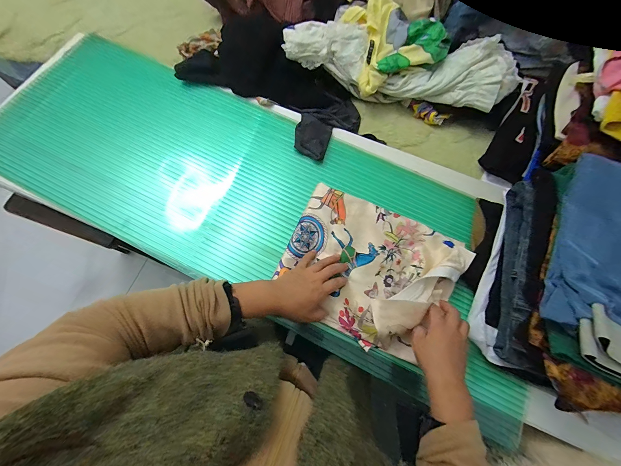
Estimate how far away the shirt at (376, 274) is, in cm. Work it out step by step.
Opposite edges: (296, 223), (448, 299)
Actual size ≈ 30.8 cm
Size in pixels = √((448 − 296)² + (299 − 223)²) = 170 px
Focal length ≈ 260 px
Distance = focal length × actual size ÷ size in pixels = 260 × 30.8 ÷ 170 = 47.1 cm
